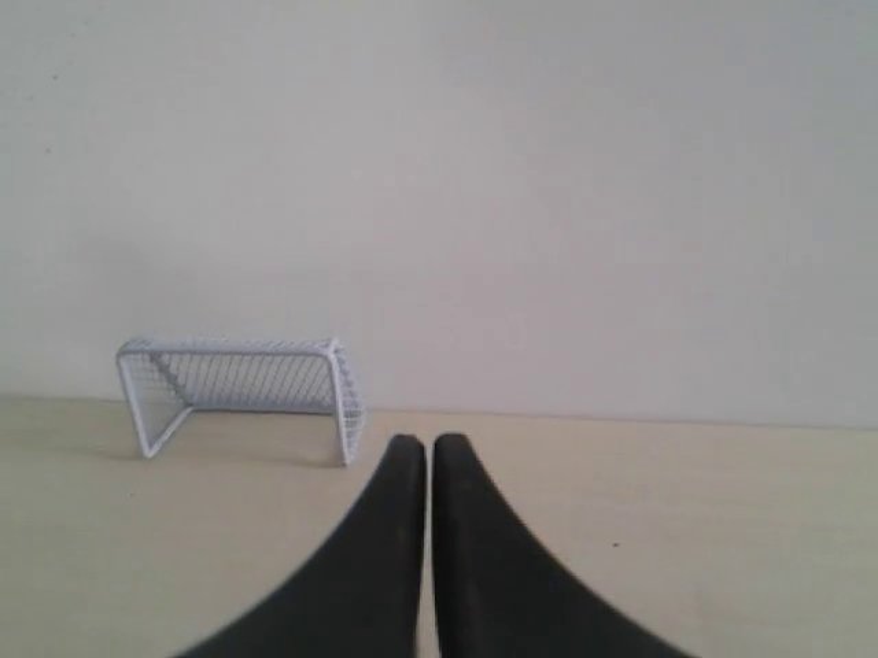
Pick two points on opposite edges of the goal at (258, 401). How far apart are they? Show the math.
Actual size ≈ 21.4 cm
Opposite edges: (128, 401), (361, 401)
Apparent size = 361 − 128 = 233 px
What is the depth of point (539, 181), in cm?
57.9
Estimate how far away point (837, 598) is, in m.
0.475
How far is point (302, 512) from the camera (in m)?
0.577
